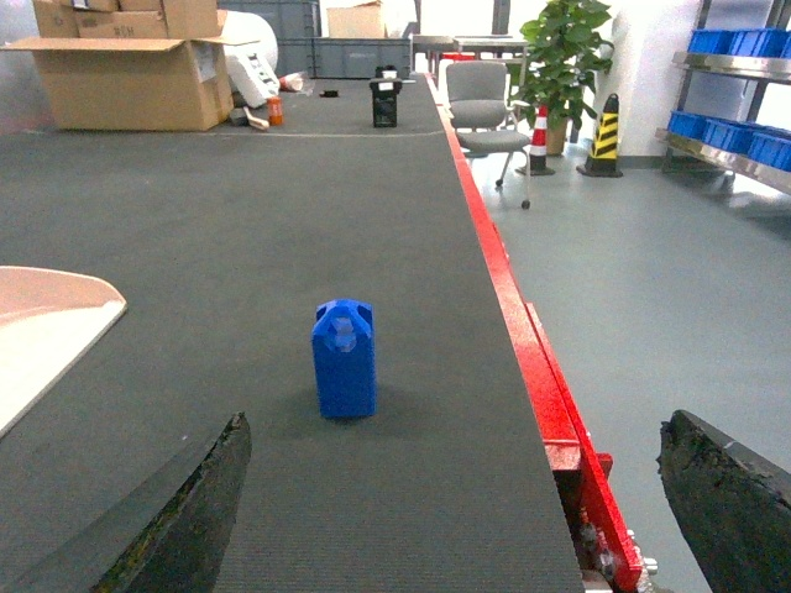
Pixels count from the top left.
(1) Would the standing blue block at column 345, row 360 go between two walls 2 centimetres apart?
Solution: No.
